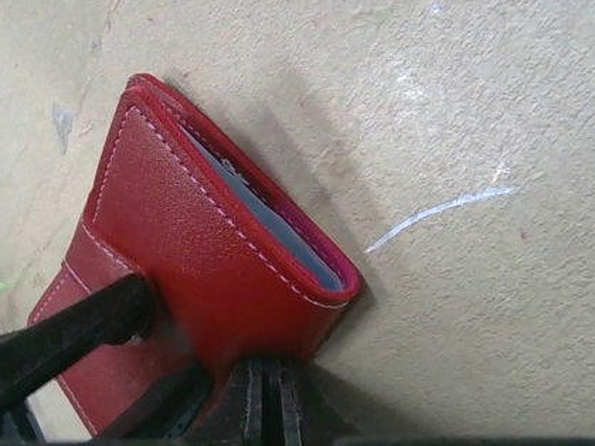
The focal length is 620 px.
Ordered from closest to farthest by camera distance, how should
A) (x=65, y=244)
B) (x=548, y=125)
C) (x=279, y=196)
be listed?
(x=548, y=125) → (x=279, y=196) → (x=65, y=244)

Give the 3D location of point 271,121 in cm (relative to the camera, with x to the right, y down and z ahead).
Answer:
(-0.6, -2.3, 14.2)

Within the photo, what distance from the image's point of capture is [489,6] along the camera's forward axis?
0.323ft

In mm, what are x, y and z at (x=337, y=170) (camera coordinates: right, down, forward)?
(8, -11, 130)

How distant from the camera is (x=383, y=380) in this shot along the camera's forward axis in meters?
0.132

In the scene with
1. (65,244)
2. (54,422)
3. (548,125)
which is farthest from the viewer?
(54,422)

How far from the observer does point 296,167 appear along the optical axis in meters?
0.139

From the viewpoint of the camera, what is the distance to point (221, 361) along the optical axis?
0.482 ft

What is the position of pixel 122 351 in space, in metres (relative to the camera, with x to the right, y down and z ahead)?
(-0.050, 0.037, 0.173)

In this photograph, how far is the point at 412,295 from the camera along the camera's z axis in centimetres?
12.2

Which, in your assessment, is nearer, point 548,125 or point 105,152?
point 548,125

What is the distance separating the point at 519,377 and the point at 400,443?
0.266ft

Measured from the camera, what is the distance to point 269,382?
0.387ft

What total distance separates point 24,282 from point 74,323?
186 mm

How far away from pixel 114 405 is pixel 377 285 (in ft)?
0.311

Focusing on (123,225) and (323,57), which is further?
(123,225)

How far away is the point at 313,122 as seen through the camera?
13.2 centimetres

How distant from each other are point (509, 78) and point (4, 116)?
23.9 centimetres

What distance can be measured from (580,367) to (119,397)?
0.126 meters

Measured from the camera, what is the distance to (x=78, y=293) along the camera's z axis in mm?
179

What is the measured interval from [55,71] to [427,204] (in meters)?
0.164

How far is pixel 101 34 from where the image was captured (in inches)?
7.55

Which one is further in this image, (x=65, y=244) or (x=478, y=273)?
(x=65, y=244)
